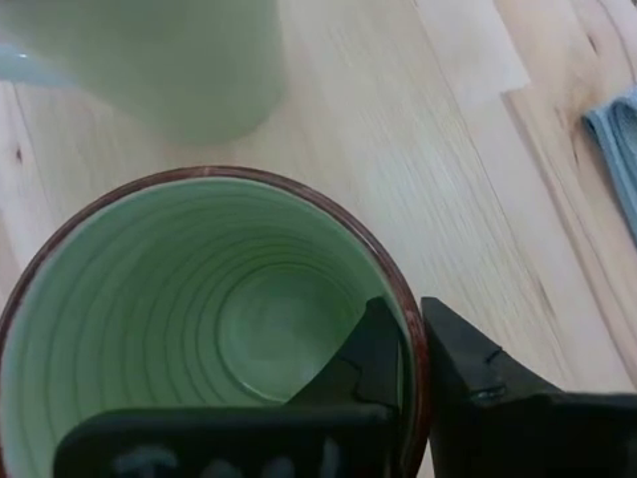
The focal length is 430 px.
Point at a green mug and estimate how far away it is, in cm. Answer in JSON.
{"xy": [190, 296], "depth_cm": 14.3}
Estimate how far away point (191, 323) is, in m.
0.148
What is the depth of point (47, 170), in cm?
25.0
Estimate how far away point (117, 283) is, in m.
0.116
